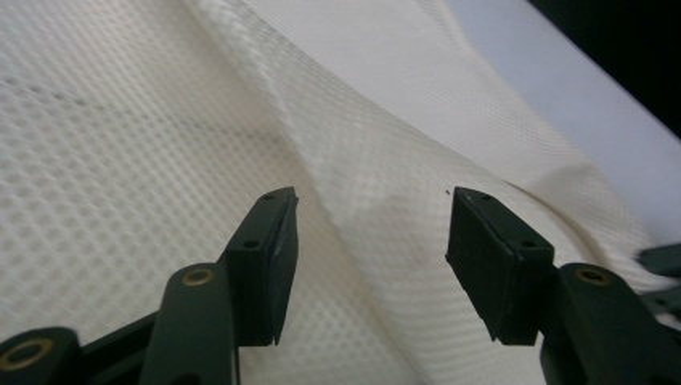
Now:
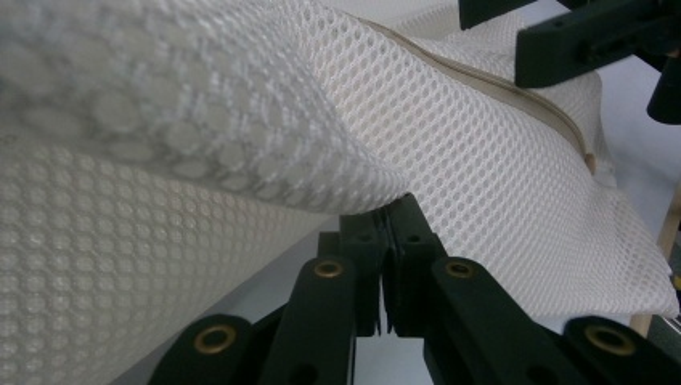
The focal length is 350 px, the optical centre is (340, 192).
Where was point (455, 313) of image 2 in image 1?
on the gripper
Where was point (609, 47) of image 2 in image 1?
moved
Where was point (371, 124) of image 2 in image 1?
hidden
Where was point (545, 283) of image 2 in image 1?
out of view
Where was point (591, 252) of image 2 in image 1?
out of view
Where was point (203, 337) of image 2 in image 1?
on the gripper
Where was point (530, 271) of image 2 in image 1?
out of view
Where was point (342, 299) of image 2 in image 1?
on the gripper
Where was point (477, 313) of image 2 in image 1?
on the gripper
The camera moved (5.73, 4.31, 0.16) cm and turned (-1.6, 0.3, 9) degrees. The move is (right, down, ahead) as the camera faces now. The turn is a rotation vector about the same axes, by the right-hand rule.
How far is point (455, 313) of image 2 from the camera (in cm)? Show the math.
Same point in image 1: it moves with the camera, so can't triangulate
Depth ≈ 5.6 cm
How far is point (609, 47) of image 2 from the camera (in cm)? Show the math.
Same point in image 1: it moved, so can't triangulate
Depth ≈ 12.1 cm
